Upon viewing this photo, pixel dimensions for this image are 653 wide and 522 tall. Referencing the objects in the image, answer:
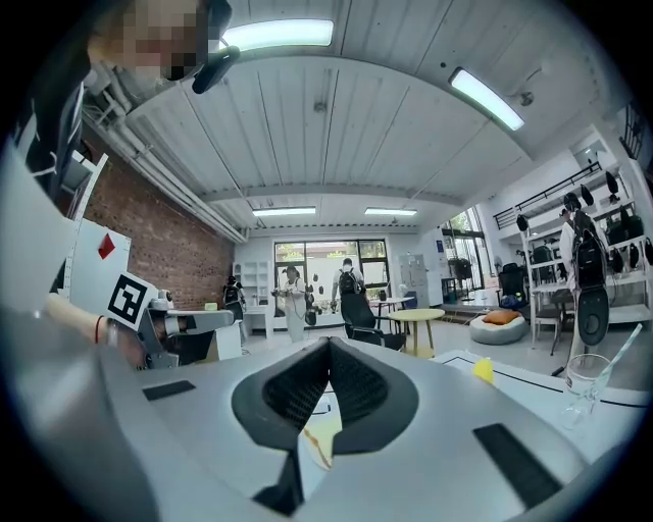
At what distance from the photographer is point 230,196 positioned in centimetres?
242.3

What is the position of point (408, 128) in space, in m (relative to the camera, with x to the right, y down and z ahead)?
(1.021, -1.706, 1.457)

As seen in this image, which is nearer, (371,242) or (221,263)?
(221,263)

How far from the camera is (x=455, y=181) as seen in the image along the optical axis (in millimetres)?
2373

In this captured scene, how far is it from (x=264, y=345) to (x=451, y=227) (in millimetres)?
6476

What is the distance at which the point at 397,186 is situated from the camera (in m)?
2.69

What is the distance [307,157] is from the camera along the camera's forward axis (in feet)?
6.52

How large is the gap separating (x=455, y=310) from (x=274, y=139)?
16.041 feet

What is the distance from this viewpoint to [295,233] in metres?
4.40

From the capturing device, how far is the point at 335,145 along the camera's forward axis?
1794mm

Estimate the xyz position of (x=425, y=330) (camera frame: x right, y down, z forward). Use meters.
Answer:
(2.044, 1.442, 2.754)

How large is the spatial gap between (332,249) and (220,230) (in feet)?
10.26

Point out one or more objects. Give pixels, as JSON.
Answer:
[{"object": "bread", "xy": [321, 441]}, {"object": "clear glass", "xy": [584, 386]}]

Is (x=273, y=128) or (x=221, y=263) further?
(x=221, y=263)

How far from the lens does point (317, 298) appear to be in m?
4.48

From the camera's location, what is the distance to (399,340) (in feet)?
4.96

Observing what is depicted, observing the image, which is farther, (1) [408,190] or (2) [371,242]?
(2) [371,242]

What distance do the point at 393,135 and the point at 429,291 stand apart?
4079 mm
